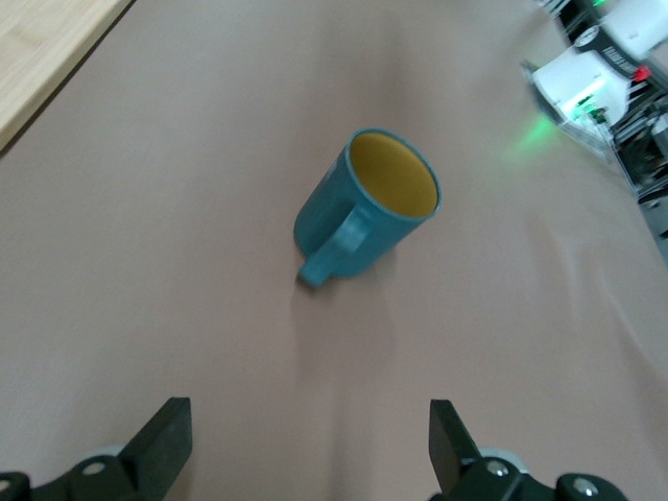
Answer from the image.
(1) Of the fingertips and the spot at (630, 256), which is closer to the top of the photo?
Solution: the spot at (630, 256)
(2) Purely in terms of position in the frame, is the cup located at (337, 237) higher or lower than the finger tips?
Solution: higher
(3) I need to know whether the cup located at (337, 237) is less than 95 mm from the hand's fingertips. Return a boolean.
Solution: false
